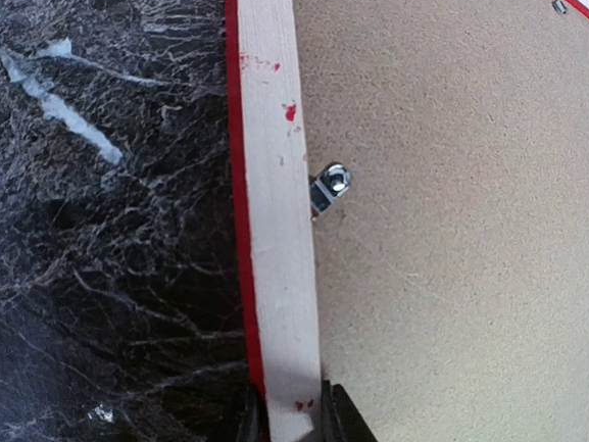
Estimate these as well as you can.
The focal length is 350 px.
Measured from the camera, pixel (550, 113) is 5.1 inches away.
The vector from pixel (550, 113) to pixel (401, 31) has a length of 3.5 inches.
Along the camera's viewing axis, pixel (310, 322) is 3.6 inches out.
Pixel (344, 196) and pixel (310, 322) are 1.5 inches apart.
Pixel (245, 175) has a depth from the camera of 3.4 inches.
Pixel (401, 31) sits 4.3 inches from the camera.
From pixel (318, 273) to pixel (245, 175) it is 1.4 inches.
Pixel (344, 196) has a depth from the camera of 4.0 inches.
